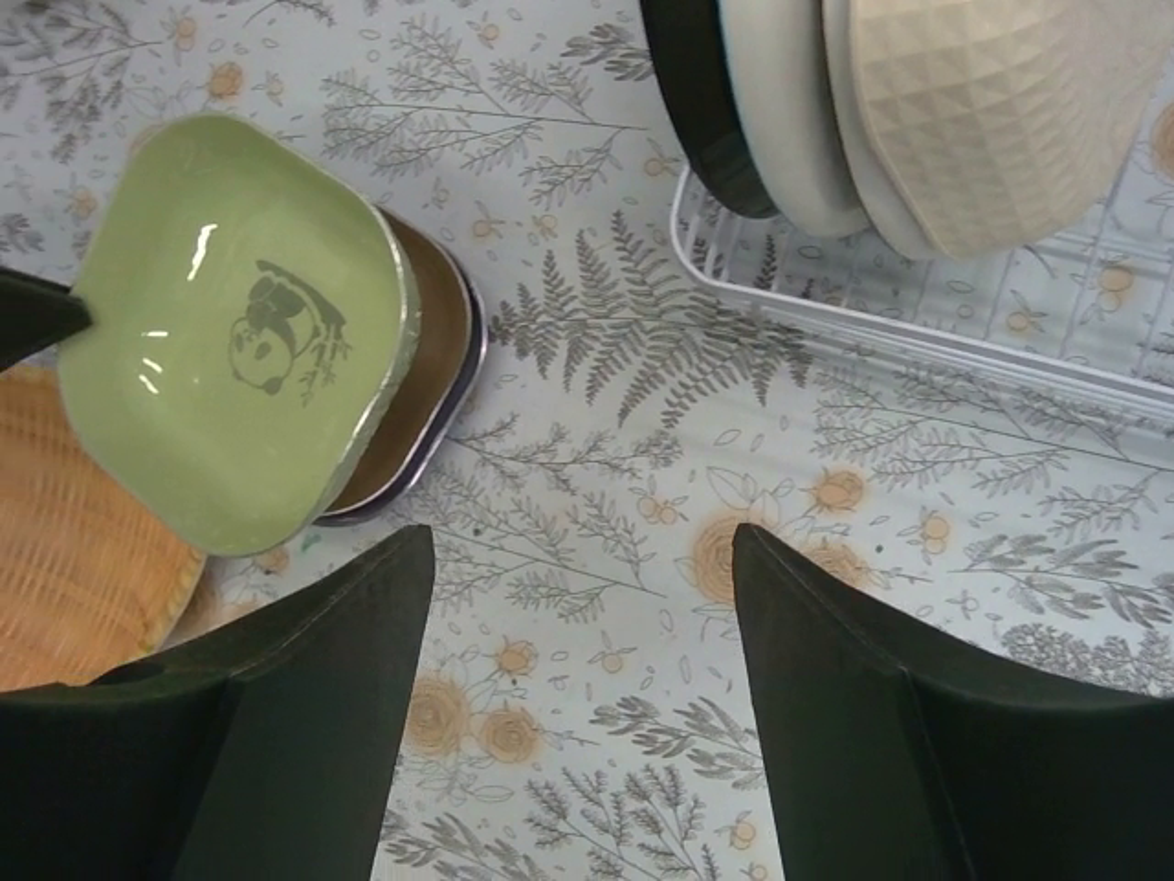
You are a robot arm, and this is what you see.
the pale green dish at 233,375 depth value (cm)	30.8
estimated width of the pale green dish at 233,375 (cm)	13.3
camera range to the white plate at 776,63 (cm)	18.4
